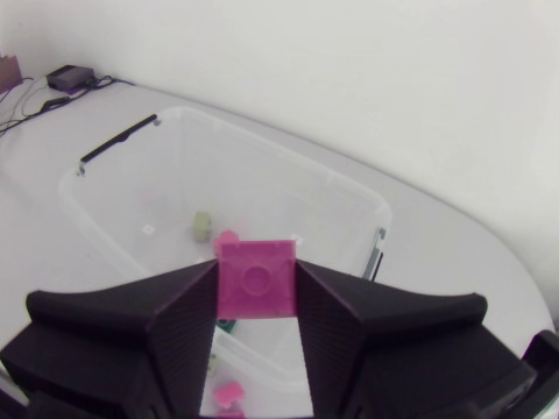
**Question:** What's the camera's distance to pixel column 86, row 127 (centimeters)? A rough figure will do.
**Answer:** 52

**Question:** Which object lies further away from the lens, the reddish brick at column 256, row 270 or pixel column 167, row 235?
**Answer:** pixel column 167, row 235

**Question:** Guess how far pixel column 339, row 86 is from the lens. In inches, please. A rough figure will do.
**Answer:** 19

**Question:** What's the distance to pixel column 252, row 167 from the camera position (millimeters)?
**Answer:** 292

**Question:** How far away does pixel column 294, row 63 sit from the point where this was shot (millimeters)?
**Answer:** 488

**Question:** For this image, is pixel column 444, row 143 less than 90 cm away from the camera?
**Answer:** Yes

